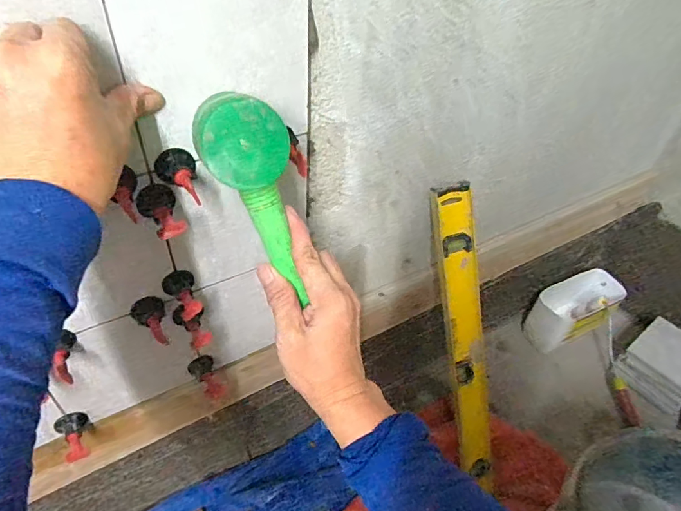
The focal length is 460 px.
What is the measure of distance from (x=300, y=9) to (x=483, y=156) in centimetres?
38.8

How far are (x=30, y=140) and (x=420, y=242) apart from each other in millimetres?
550

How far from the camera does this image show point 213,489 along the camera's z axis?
810 millimetres

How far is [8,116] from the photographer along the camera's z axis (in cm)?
24.1

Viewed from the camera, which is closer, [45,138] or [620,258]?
[45,138]

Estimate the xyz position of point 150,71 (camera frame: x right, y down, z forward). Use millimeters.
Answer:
(-137, -132, 339)

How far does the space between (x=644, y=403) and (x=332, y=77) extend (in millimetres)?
1055

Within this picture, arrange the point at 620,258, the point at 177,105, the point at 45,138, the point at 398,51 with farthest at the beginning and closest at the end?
the point at 620,258, the point at 398,51, the point at 177,105, the point at 45,138

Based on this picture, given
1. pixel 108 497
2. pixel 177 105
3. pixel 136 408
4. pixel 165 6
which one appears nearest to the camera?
pixel 165 6

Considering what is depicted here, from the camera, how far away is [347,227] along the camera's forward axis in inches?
23.44

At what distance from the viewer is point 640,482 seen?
729 mm

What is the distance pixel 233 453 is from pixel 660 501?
71.1 cm

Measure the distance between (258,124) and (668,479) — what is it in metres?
0.819

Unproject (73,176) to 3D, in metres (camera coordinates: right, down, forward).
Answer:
(-0.145, -0.042, 0.252)

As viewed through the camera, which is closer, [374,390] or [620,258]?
[374,390]

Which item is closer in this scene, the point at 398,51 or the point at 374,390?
the point at 374,390

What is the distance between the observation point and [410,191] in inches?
24.90

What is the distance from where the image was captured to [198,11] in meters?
0.335

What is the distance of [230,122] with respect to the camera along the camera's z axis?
297mm

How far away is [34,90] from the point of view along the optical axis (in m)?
0.244

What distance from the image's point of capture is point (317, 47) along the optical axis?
424 millimetres

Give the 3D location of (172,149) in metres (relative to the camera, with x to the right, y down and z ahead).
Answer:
(-0.138, -0.086, 0.381)

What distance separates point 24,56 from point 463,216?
53.1 cm
